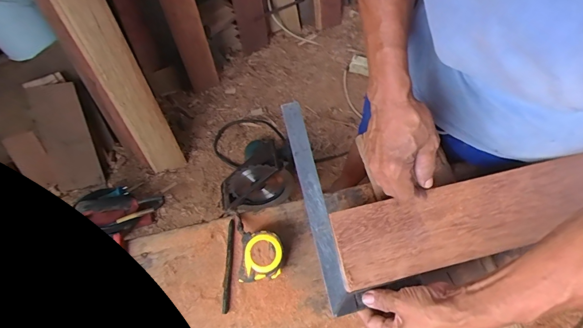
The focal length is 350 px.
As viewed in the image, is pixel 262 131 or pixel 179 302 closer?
pixel 179 302

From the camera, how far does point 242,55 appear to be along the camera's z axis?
4.679 feet

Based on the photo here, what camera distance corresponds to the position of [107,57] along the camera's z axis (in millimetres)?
873

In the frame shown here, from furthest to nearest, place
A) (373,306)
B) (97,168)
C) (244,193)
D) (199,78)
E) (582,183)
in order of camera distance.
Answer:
(199,78)
(97,168)
(244,193)
(582,183)
(373,306)

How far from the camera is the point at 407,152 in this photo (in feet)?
1.338

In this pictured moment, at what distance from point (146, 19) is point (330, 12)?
2.279 ft

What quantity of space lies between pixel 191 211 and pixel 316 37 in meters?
0.830

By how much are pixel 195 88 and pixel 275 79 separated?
12.79 inches

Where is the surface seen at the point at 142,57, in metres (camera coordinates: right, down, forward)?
(-0.496, -0.354, 1.166)

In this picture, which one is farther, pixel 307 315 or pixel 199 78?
pixel 199 78

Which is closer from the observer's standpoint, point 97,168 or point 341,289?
point 341,289

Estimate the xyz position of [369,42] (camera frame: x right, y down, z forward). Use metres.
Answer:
(0.093, -0.145, 0.417)

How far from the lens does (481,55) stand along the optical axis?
1.092 feet

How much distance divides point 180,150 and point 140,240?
628 mm

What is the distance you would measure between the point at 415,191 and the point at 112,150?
105.5cm

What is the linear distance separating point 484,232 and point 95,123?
1123 mm

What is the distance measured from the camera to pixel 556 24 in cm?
24.1

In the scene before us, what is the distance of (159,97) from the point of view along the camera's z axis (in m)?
1.301

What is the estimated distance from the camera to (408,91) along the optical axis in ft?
1.328

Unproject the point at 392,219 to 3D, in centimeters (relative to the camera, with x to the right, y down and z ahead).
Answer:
(14.1, 7.7, 48.5)

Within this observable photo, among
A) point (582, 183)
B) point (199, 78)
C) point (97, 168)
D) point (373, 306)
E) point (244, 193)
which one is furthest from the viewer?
point (199, 78)

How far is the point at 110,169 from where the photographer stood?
1181mm

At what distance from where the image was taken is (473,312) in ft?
1.246
